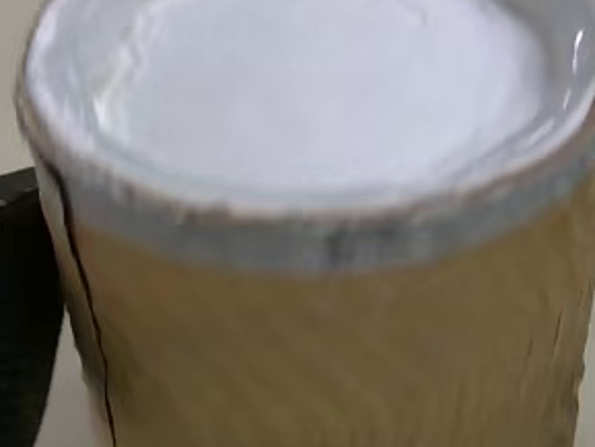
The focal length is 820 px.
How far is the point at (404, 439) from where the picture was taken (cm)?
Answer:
~7.2 centimeters
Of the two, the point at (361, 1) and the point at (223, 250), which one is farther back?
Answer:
the point at (361, 1)
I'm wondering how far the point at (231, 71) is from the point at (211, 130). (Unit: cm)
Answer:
~0.9 centimeters
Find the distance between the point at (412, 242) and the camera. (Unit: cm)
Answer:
~6.1 centimeters
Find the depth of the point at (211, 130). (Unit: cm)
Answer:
~6.9 centimeters
